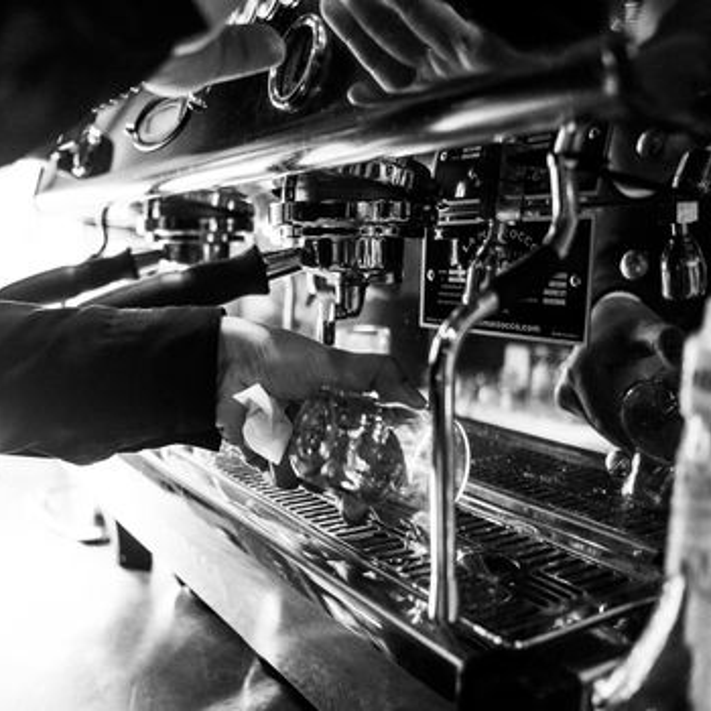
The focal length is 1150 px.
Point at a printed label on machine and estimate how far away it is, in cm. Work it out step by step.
Pixel: (508, 246)
Edge pixels: (423, 263), (588, 299)
Apparent size = √((588 - 423)² + (299 - 263)²) = 169 px
Physical size ≈ 13.6 cm
Depth = focal length × physical size / apparent size = 1150 × 13.6 / 169 = 92.5 cm
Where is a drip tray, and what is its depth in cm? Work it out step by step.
Pixel: (490, 565)
Edge pixels: (202, 460), (649, 602)
Apparent size = √((649 - 202)² + (602 - 460)²) = 469 px
Physical size ≈ 29.6 cm
Depth = focal length × physical size / apparent size = 1150 × 29.6 / 469 = 72.6 cm
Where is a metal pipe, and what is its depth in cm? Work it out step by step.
Pixel: (449, 358)
Edge pixels: (433, 618), (571, 122)
Apparent size = √((571 - 433)² + (618 - 122)²) = 515 px
Physical size ≈ 26.8 cm
Depth = focal length × physical size / apparent size = 1150 × 26.8 / 515 = 59.8 cm
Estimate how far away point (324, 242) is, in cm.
88.9
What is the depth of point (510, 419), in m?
0.983
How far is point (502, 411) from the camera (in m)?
0.988
